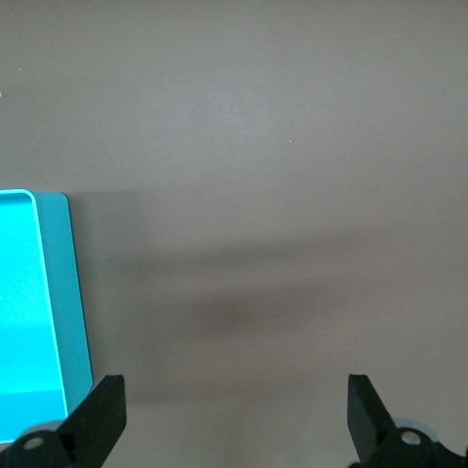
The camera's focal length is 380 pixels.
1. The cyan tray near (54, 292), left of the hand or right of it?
left
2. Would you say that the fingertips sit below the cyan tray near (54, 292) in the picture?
yes
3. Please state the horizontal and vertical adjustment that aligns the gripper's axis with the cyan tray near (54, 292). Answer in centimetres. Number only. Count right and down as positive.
(-24.6, 3.2)
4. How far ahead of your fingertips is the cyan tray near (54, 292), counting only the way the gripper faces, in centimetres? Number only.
29.8
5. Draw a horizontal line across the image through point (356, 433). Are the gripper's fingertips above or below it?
above
